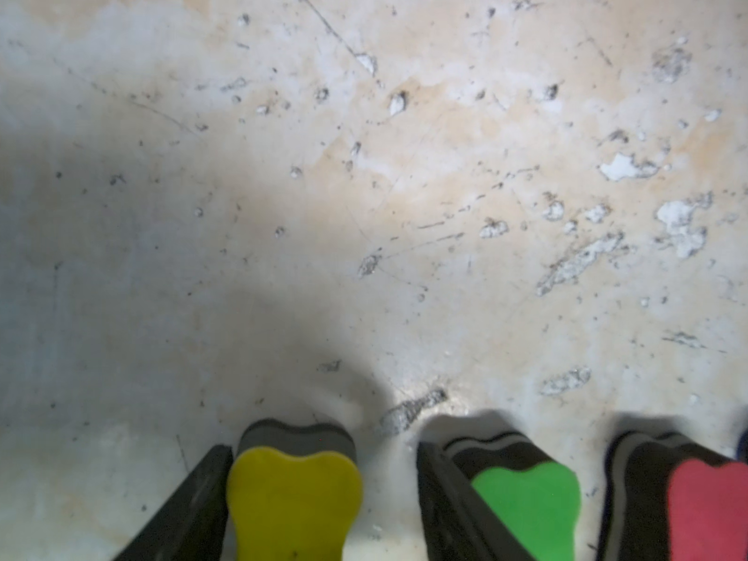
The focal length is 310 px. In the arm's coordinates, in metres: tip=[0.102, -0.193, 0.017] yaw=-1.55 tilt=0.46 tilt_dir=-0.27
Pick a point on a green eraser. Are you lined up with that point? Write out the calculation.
Green eraser: at (528, 501)
Where the gripper would land: (330, 459)
Error right in the image: about 0.060 m
Error up in the image: about -0.012 m
Image right, in the arm's axes = (cos(yaw), sin(yaw)) = (cos(-1.55), sin(-1.55)) = (0.021, -1.000)
Image up, in the arm's axes = (-sin(yaw), cos(yaw)) = (1.000, 0.021)
Move = error right * image right + error up * image up = 0.060 * (0.021, -1.000) + (-0.012) * (1.000, 0.021) = (-0.011, -0.060) m
Target = tip + move = (0.102, -0.193) + (-0.011, -0.060) = (0.091, -0.253) m
Length of the move = sqrt((-0.011)^2 + (-0.060)^2) = 0.061 m
Lined up (within 0.02 m)? 0.061 >= 0.02, so no
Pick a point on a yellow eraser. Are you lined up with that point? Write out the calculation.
Yellow eraser: at (294, 496)
Where the gripper would land: (330, 459)
Error right in the image: about -0.011 m
Error up in the image: about -0.002 m
Image right, in the arm's axes = (cos(yaw), sin(yaw)) = (cos(-1.55), sin(-1.55)) = (0.021, -1.000)
Image up, in the arm's axes = (-sin(yaw), cos(yaw)) = (1.000, 0.021)
Move = error right * image right + error up * image up = -0.011 * (0.021, -1.000) + (-0.002) * (1.000, 0.021) = (-0.002, 0.011) m
Target = tip + move = (0.102, -0.193) + (-0.002, 0.011) = (0.100, -0.182) m
Length of the move = sqrt((-0.002)^2 + 0.011^2) = 0.011 m
Lined up (within 0.02 m)? 0.011 < 0.02, so yes
